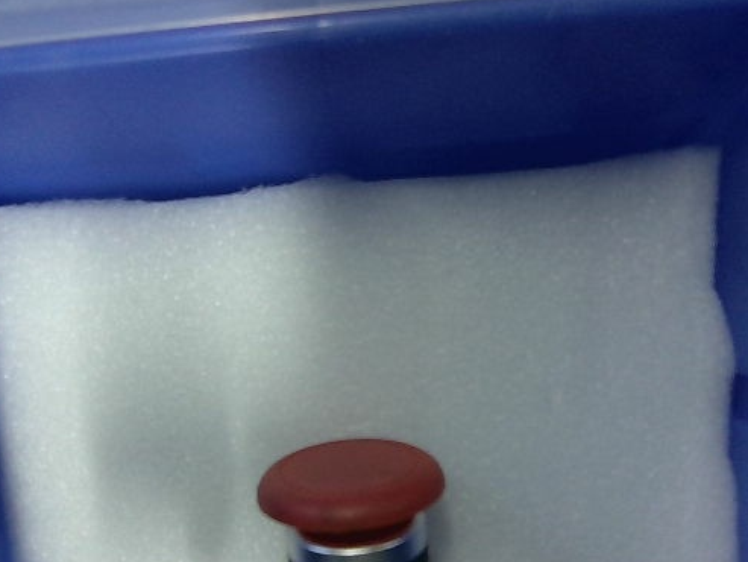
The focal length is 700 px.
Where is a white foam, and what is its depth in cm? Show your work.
Position in the image: (313, 301)
Edge pixels: (5, 475), (727, 415)
Size in pixels = √((727 − 5)² + (475 − 415)²) = 724 px
Actual size ≈ 17.1 cm
Distance = focal length × actual size ÷ size in pixels = 700 × 17.1 ÷ 724 = 16.5 cm
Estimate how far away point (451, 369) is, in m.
0.164
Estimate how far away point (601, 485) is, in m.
0.167
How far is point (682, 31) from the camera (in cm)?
12.6
